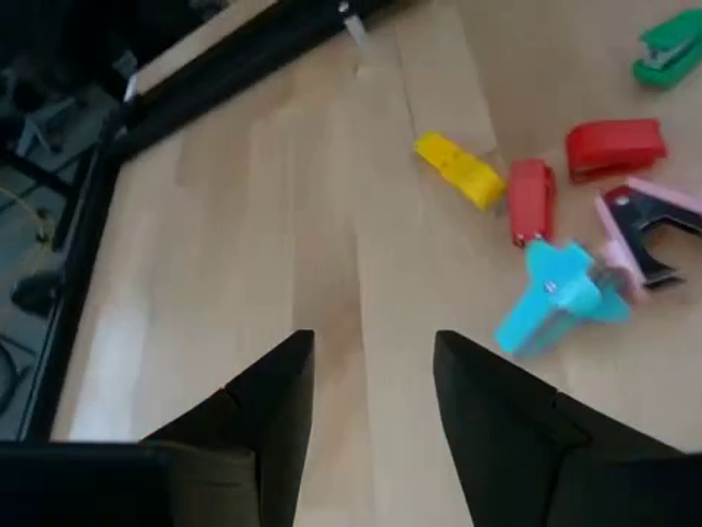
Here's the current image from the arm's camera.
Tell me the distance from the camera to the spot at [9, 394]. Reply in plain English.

The spot at [9, 394] is at a depth of 2074 millimetres.

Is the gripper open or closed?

It is open.

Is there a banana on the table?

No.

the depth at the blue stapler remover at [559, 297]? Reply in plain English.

In camera coordinates, the blue stapler remover at [559, 297] has a depth of 181 millimetres.

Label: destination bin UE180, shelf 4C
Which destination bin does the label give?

The label gives destination bin UE180.

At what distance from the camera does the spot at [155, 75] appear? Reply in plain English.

The camera depth at the spot at [155, 75] is 559 millimetres.

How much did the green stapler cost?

I can't tell the green stapler's price from the photo.

